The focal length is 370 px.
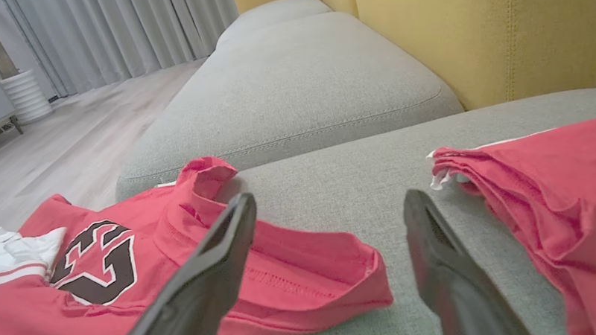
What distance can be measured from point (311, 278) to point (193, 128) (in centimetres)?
46.1

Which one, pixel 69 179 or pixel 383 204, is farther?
pixel 69 179

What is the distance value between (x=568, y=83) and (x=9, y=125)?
3505 millimetres

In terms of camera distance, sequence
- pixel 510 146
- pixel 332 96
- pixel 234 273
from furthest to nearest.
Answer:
pixel 332 96 > pixel 510 146 > pixel 234 273

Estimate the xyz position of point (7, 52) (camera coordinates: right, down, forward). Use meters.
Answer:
(-2.367, -0.938, 3.115)

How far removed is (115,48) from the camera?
134.43 inches

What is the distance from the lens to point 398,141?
0.348 metres

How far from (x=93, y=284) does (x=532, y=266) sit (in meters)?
0.268

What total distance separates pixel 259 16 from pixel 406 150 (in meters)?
1.776

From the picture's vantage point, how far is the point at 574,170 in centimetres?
16.0

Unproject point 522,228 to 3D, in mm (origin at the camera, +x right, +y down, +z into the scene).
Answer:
(97, 26, 152)

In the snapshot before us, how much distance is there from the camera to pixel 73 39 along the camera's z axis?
3.357 m

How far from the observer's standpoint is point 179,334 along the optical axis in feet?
0.223

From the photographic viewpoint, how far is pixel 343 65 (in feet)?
2.157

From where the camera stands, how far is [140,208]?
35.4 centimetres

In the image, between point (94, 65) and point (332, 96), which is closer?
point (332, 96)

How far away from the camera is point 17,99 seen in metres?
2.799

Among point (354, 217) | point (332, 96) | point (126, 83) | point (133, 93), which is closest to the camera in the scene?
point (354, 217)

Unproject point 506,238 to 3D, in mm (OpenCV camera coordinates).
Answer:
(117, 40, 197)

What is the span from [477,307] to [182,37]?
369.2 centimetres

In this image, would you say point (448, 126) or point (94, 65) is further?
point (94, 65)

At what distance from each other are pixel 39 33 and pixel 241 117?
11.983 ft

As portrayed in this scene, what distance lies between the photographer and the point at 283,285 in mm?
186
